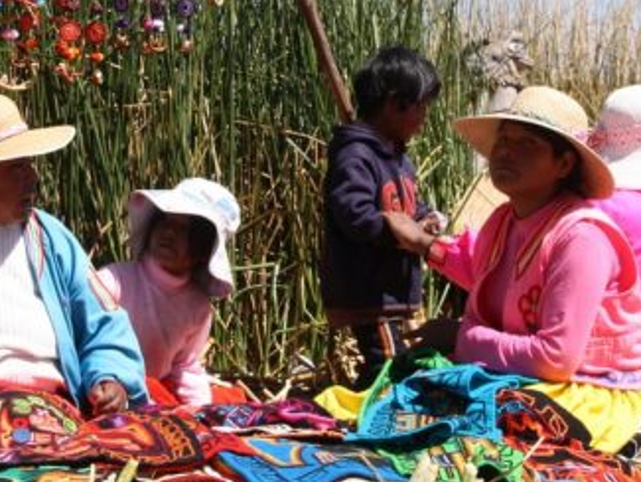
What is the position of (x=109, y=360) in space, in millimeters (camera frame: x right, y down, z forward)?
(-468, 264, 3601)

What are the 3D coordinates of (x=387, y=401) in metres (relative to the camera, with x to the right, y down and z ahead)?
(0.15, 0.37, 3.76)

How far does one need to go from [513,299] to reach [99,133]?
4.53 feet

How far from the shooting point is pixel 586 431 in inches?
142

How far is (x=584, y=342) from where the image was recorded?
372 cm

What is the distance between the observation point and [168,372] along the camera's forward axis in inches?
166

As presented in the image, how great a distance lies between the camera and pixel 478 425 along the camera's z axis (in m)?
3.50

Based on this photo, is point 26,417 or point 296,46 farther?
point 296,46

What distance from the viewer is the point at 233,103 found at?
495cm

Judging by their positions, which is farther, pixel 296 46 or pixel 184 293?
pixel 296 46

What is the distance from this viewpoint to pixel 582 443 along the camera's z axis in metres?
3.57

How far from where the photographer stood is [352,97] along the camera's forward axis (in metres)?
5.21

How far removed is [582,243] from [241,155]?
1683 millimetres

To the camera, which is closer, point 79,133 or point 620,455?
point 620,455

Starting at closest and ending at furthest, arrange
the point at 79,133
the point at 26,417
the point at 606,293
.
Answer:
the point at 26,417, the point at 606,293, the point at 79,133

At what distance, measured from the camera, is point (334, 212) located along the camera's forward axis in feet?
14.8

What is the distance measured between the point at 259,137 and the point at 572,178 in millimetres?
1452

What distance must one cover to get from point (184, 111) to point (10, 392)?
166cm

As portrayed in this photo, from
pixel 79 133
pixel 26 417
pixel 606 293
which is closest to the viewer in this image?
pixel 26 417

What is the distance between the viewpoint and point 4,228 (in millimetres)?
3564

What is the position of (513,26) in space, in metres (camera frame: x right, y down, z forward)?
(1.28, -1.42, 10.76)

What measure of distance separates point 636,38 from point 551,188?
6.74 meters

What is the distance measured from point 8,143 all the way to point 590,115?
693cm
